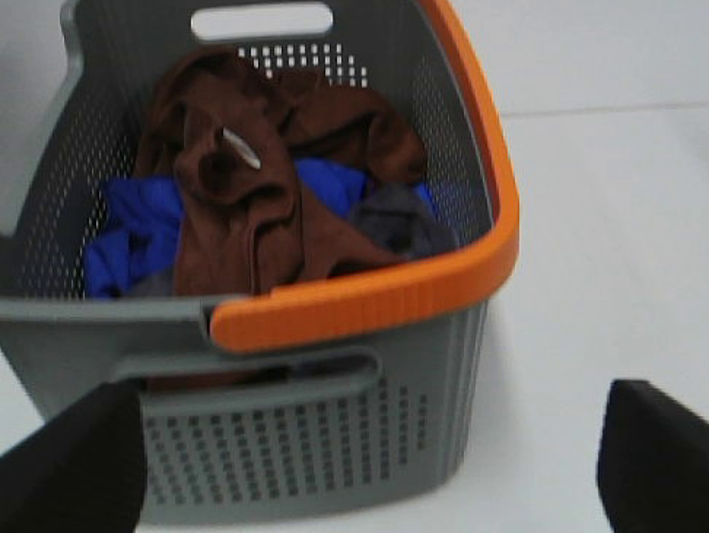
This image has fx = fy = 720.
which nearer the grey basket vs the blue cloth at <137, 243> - The grey basket
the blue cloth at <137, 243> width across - 2 inches
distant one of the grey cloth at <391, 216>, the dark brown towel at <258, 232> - The grey cloth
